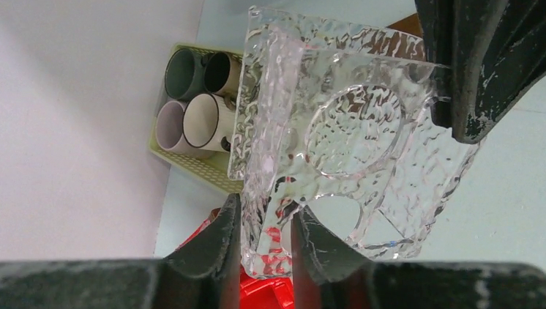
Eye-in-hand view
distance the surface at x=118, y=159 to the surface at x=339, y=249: 62.8cm
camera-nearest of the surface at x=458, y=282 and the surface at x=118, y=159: the surface at x=458, y=282
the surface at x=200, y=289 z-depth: 4.5cm
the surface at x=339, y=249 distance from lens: 8.1cm
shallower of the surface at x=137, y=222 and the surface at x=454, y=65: the surface at x=454, y=65
